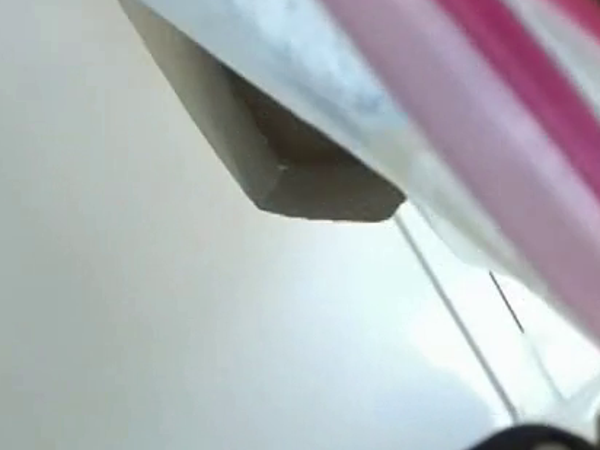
**Question:** Between the spot at 54,174 and the spot at 130,114, how far is it (inches)? Roughly is fine.
**Answer:** 2 inches

**Question:** Guess how far the spot at 271,427 is from the lens. (in inches) Roughly is fine.
**Answer:** 29 inches

**Question:** how far away is the spot at 96,375 from the camera in this shot
(in inches) Roughly is fine.
**Answer:** 27 inches

